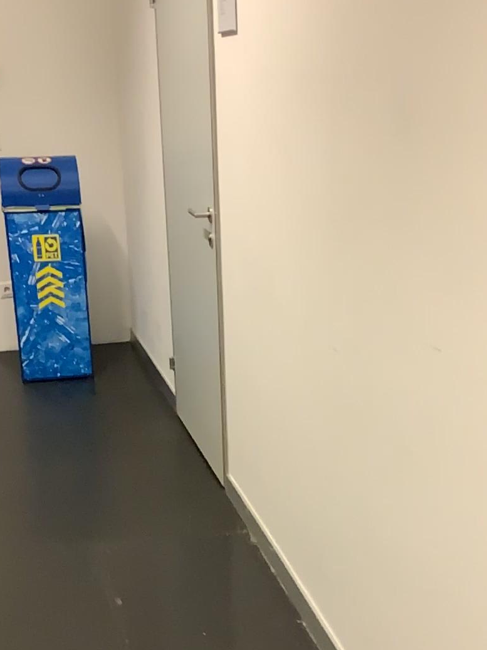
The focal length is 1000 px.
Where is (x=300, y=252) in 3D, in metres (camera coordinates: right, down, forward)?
(0.14, -0.18, 2.54)

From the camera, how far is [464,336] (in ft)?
5.48

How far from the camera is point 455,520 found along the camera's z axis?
1750 mm

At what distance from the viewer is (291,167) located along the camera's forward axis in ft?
8.39

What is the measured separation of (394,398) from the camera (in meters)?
2.00

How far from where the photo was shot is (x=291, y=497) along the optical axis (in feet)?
9.18

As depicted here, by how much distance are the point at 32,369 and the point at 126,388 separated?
0.48m

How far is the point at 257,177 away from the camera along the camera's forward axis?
2857 millimetres

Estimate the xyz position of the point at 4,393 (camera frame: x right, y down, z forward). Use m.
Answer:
(-1.18, 0.34, 4.91)

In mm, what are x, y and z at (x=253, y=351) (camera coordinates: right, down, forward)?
(31, 80, 3064)

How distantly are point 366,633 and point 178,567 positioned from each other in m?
0.97

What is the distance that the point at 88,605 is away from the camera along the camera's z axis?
2.87 m

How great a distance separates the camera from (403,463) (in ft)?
6.47

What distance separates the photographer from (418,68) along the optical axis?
5.83ft

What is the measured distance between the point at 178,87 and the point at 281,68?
53.2 inches
